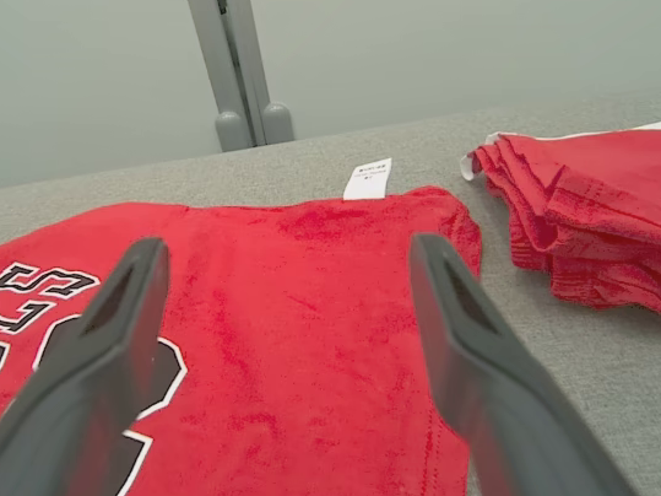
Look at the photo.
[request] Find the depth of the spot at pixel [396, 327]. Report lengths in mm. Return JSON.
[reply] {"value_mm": 305}
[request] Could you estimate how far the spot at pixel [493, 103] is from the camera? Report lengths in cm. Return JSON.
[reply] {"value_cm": 86}
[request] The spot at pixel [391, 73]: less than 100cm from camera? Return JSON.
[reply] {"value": true}
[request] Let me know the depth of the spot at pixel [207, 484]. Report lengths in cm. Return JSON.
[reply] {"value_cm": 26}
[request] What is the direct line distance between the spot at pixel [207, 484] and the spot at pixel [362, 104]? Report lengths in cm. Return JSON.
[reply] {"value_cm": 68}
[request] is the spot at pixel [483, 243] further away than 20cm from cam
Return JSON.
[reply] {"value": true}
